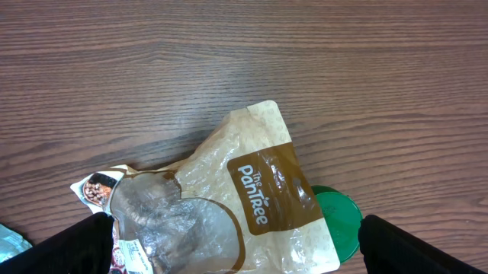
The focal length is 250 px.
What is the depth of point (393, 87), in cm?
30.3
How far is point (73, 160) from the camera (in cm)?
26.0
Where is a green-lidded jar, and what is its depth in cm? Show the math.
Pixel: (341, 211)
Endpoints: (331, 188), (356, 251)
Size in pixels = √((356 - 331)² + (251 - 188)²) = 68 px
Actual size ≈ 5.8 cm
Distance = focal length × actual size / size in pixels = 250 × 5.8 / 68 = 21.3 cm
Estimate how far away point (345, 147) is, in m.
0.30
